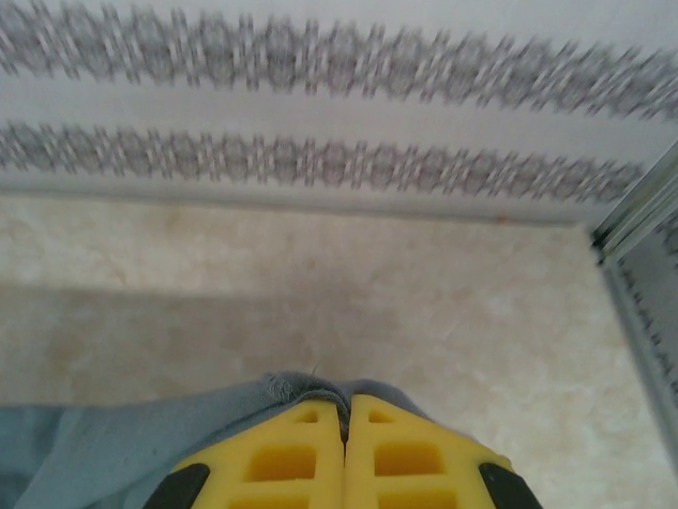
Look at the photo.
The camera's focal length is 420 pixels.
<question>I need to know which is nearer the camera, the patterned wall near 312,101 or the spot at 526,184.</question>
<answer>patterned wall near 312,101</answer>
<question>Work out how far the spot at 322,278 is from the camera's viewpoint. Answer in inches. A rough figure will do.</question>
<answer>20</answer>
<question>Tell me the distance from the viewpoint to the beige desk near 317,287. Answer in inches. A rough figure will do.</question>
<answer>20</answer>
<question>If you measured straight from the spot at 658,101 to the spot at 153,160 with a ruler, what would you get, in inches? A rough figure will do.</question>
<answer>22</answer>
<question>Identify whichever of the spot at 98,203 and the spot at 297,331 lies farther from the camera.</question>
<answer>spot at 98,203</answer>
